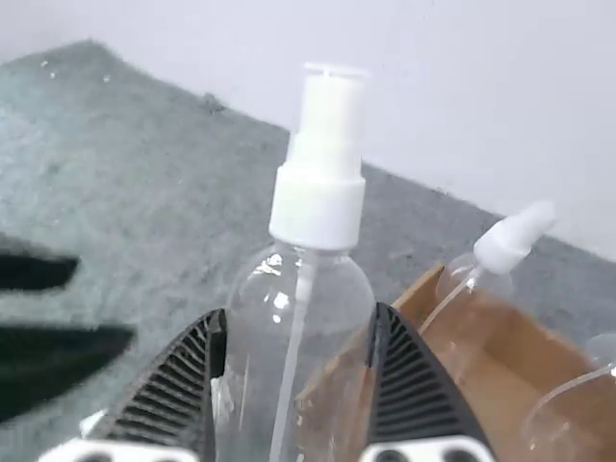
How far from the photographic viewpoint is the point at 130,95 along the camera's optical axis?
0.552 meters

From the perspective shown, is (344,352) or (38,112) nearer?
(344,352)

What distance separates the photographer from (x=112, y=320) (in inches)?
12.18

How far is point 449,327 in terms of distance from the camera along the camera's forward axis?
0.947ft

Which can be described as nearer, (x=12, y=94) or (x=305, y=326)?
(x=305, y=326)

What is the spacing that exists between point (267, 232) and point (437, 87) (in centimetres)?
21.3

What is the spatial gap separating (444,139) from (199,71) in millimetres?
321

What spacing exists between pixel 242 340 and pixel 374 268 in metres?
0.268

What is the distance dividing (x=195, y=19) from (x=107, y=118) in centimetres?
15.7

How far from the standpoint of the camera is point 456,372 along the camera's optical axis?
298mm

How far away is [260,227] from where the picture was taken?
1.305ft

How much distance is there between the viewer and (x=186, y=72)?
1.865 ft

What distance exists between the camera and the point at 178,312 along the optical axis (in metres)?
0.321

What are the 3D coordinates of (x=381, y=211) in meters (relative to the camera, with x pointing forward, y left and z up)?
(0.436, -0.065, 0.021)

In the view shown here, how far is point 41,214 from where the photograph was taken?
0.381 m

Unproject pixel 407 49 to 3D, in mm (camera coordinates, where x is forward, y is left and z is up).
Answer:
(410, -85, 172)

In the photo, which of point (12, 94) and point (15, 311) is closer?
point (15, 311)
